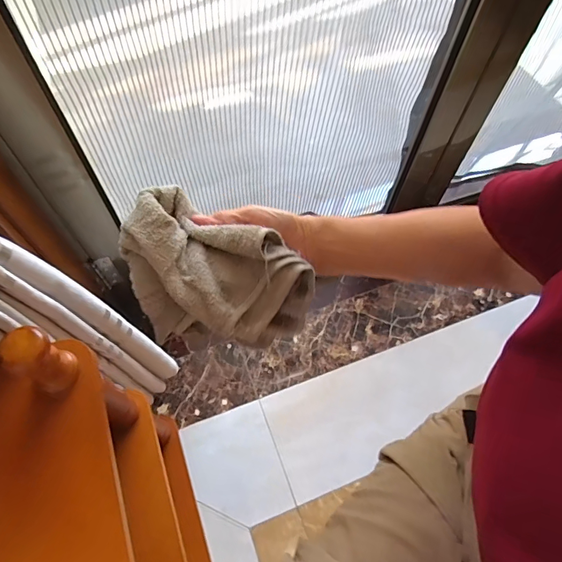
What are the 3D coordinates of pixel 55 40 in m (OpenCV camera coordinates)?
(-0.709, -0.757, 1.301)

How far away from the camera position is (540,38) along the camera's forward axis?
824 mm

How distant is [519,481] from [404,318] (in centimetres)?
76.5

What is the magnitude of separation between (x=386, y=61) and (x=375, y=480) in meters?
1.443

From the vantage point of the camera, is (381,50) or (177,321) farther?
(381,50)

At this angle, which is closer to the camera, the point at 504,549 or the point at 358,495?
the point at 504,549

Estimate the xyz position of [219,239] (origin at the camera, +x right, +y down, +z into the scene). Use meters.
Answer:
(-0.057, -0.038, 0.382)

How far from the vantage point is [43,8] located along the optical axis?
122.9 centimetres

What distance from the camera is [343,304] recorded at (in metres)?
1.021

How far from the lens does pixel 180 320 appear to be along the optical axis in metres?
0.391

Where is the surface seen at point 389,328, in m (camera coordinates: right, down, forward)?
(0.264, 0.115, 1.001)

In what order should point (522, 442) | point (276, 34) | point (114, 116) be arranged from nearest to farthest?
point (522, 442) → point (276, 34) → point (114, 116)

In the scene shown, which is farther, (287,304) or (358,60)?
(358,60)

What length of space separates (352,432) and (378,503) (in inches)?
18.83

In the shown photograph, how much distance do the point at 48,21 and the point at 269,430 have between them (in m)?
1.363

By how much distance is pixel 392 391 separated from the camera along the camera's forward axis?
90.3 centimetres

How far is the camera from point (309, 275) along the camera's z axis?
1.302 ft

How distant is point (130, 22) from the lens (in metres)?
1.453

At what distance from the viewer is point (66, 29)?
1330 mm

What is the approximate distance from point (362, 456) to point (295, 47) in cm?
131.5

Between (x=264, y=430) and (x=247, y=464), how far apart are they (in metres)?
0.074

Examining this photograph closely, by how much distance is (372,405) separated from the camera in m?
0.889

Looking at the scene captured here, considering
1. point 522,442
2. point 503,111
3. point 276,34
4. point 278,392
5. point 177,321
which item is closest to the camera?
point 522,442
